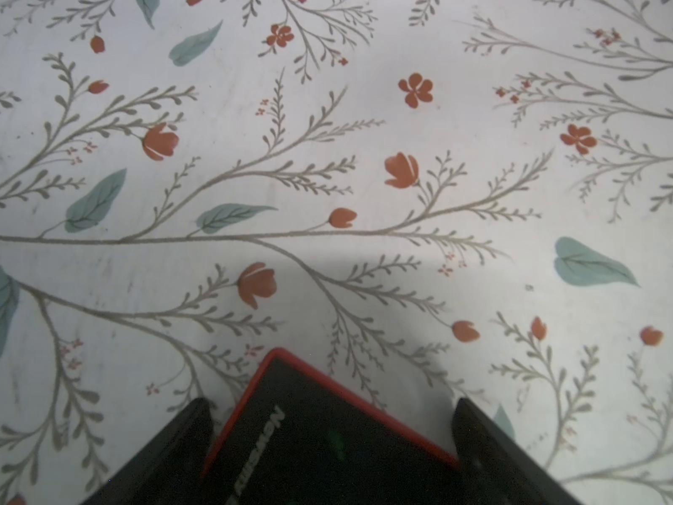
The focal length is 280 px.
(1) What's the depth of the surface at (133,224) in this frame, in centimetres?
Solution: 11.1 centimetres.
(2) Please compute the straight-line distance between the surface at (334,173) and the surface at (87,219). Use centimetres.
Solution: About 10.2 centimetres apart.
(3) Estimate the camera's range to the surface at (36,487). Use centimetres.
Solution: Looks like 9.0 centimetres.
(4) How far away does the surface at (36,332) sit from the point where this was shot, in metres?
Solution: Maybe 0.101 metres.
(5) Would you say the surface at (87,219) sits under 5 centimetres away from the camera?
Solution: No.
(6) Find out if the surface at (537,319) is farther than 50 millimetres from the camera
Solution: Yes.
